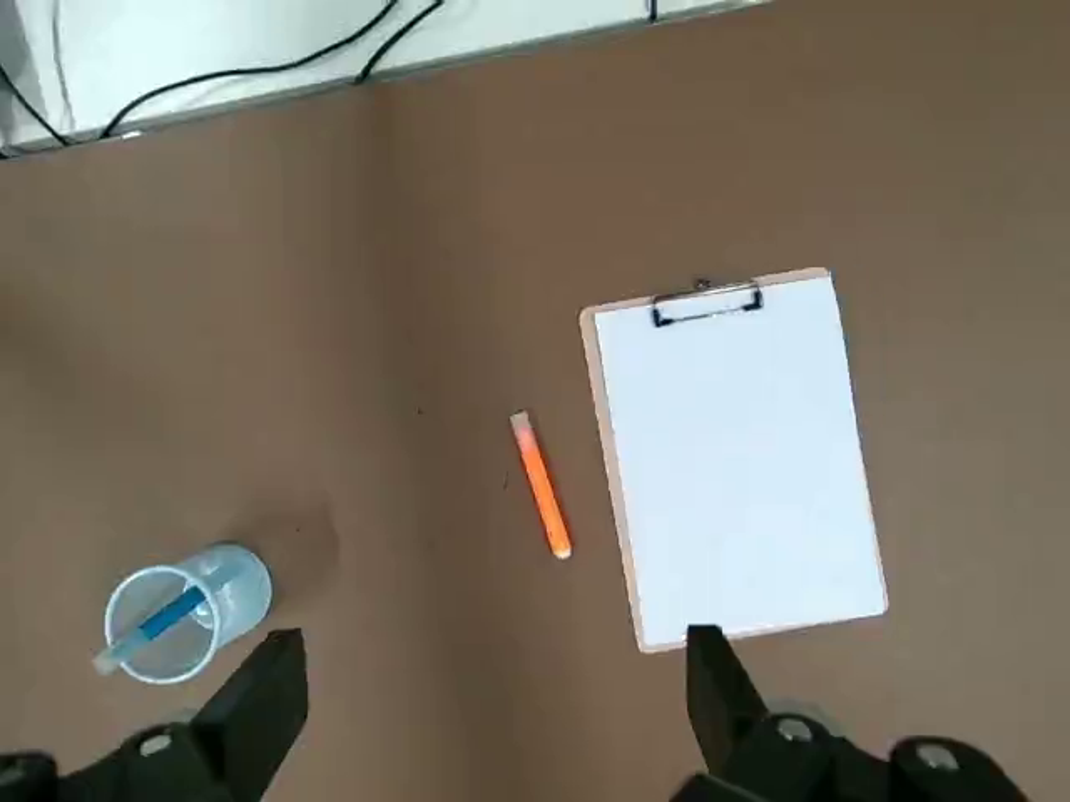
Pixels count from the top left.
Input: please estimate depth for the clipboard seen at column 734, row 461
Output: 22.5 inches
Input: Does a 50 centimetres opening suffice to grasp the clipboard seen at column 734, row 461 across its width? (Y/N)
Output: Y
